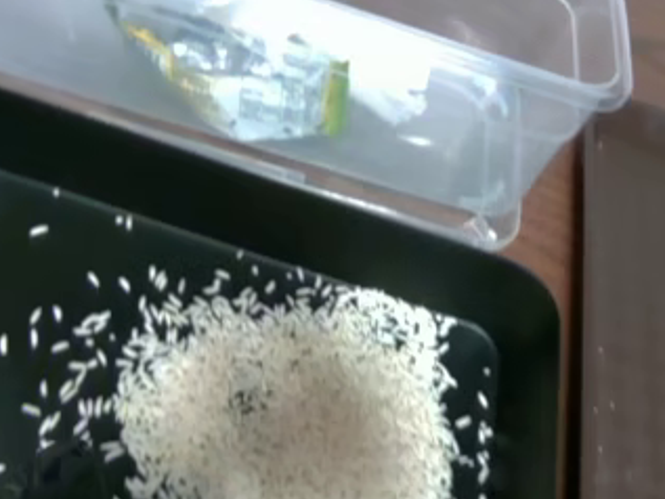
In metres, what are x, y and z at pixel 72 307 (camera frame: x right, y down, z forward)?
(-0.099, 0.022, 0.274)

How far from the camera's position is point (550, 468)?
25.0 cm

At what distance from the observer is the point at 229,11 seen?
27.2 cm

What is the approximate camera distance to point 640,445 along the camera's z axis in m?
0.293

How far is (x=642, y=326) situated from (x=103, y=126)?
0.886 feet

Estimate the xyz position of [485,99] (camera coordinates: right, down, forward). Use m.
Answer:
(0.064, -0.062, 0.276)

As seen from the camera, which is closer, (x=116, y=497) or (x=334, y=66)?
(x=116, y=497)

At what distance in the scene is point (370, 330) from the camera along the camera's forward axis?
0.971 ft

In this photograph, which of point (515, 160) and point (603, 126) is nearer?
point (515, 160)

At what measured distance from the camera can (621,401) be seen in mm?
305

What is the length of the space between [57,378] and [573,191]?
28.3 centimetres

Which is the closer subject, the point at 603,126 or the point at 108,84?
the point at 108,84

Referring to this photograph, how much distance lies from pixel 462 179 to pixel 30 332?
7.70 inches

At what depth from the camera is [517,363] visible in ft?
0.963

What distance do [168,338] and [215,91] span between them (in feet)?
0.379

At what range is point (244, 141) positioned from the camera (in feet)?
1.105

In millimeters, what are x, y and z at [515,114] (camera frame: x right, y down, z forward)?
(77, -57, 280)

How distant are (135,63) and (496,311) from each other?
19.5 cm

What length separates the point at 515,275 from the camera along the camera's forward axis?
0.935 ft

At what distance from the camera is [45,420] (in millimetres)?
247

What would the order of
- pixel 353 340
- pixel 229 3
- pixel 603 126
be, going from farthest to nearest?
pixel 603 126 → pixel 353 340 → pixel 229 3

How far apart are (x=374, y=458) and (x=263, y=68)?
0.548 feet

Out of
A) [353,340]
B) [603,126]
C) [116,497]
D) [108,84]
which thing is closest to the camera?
[116,497]
